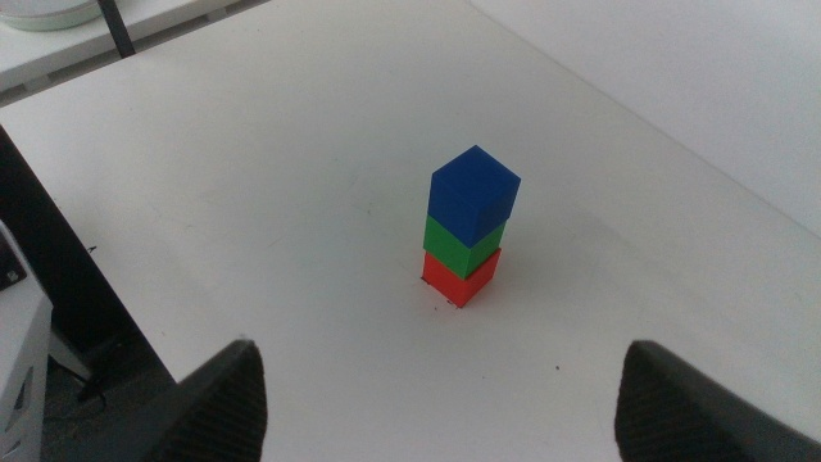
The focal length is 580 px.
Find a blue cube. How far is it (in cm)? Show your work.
Position in the image: (475, 185)
Opposite edges: (445, 226), (498, 162)
Size in the image = √((498 - 445)² + (226 - 162)²) = 83 px
Real size ≈ 6.5 cm
Distance from the camera = focal length · real size / size in the image = 580 · 6.5 / 83 = 45.4 cm
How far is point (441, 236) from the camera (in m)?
0.48
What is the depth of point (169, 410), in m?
0.09
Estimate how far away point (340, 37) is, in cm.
76.1
